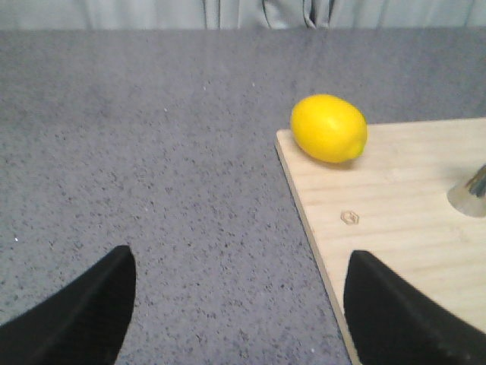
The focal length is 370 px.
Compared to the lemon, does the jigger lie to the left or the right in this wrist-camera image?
right

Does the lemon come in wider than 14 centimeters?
No

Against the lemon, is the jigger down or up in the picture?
down

